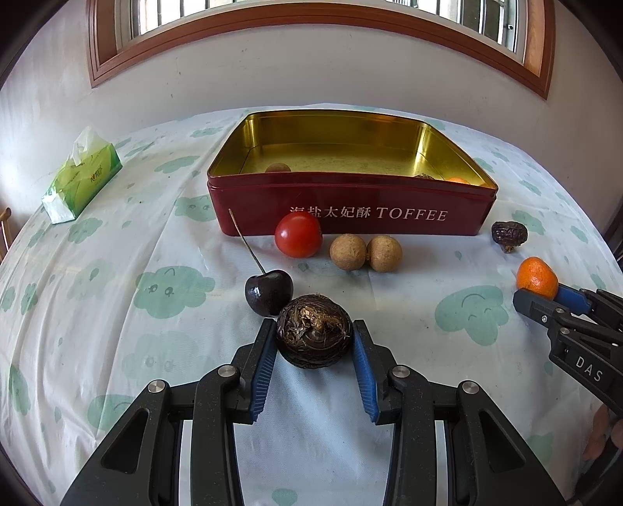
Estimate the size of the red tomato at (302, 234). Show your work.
Actual span ≈ 3.0 cm
Edges: (274, 234), (321, 234)
Span in the image = 321 − 274 = 47 px
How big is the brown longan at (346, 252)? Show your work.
Actual span ≈ 2.3 cm
Edges: (329, 252), (366, 252)
Span in the image = 366 − 329 = 37 px
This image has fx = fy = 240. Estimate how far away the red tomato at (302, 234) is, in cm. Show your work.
Depth = focal length × actual span ÷ span in the image = 240 × 3.0 ÷ 47 = 15.3 cm
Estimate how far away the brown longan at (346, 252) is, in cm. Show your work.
Depth = focal length × actual span ÷ span in the image = 240 × 2.3 ÷ 37 = 14.9 cm
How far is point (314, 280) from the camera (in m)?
0.152
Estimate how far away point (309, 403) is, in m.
0.103
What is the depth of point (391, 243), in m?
0.145
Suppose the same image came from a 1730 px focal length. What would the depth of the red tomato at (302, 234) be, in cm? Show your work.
Depth = focal length × actual span ÷ span in the image = 1730 × 3.0 ÷ 47 = 110.4 cm
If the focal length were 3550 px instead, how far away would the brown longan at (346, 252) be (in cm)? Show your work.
Depth = focal length × actual span ÷ span in the image = 3550 × 2.3 ÷ 37 = 220.7 cm
